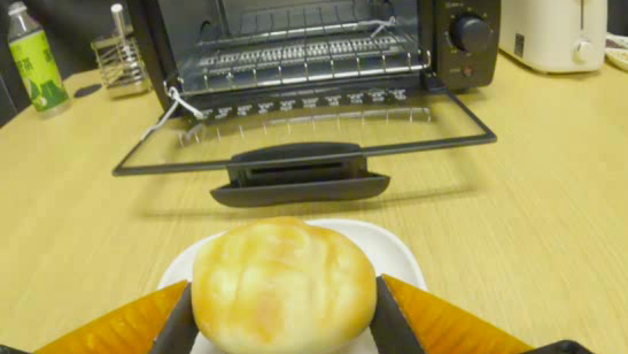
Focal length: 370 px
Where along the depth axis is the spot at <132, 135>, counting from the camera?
about 36.4 centimeters
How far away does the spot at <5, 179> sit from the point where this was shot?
about 30.5 centimeters
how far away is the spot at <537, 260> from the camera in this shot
about 18.5 centimeters
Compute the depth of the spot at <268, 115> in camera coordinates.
about 36.5 centimeters
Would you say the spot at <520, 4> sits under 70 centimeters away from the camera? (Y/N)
Y
